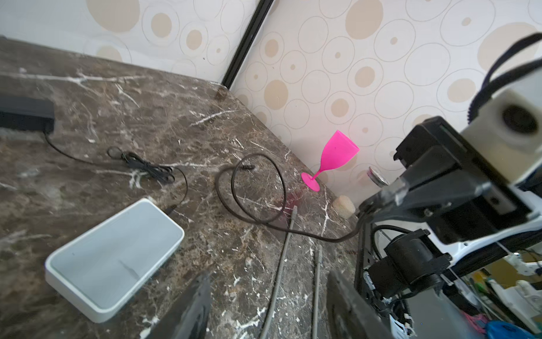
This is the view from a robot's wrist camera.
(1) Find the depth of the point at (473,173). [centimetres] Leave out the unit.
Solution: 16.1
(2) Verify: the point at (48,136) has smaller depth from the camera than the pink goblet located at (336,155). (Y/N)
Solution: Y
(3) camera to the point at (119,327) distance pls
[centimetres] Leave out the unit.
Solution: 17.5
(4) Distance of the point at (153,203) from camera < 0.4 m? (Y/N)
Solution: Y
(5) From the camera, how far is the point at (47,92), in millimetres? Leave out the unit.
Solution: 293
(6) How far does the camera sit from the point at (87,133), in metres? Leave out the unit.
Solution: 0.287
